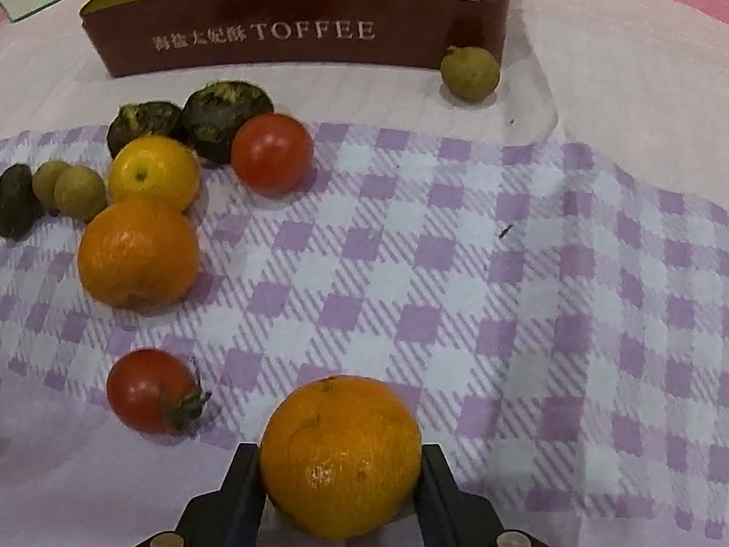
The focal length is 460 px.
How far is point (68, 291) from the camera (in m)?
0.170
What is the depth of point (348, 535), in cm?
10.4
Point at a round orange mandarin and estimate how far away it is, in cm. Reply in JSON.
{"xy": [340, 456], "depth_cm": 9.7}
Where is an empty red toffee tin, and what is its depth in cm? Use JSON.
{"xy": [295, 37], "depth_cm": 18.9}
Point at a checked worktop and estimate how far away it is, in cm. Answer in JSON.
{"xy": [561, 295], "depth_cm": 13.3}
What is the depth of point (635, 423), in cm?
11.6
